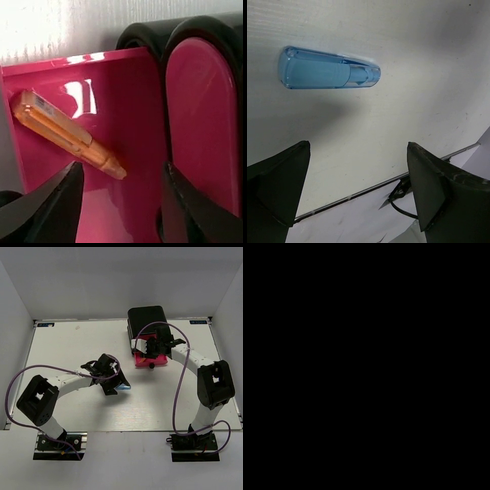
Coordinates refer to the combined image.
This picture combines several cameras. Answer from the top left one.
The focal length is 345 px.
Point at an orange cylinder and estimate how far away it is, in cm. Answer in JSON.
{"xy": [65, 132], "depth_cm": 19.8}
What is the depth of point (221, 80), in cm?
13.9
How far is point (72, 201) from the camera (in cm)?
12.3
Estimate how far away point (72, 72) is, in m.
0.204
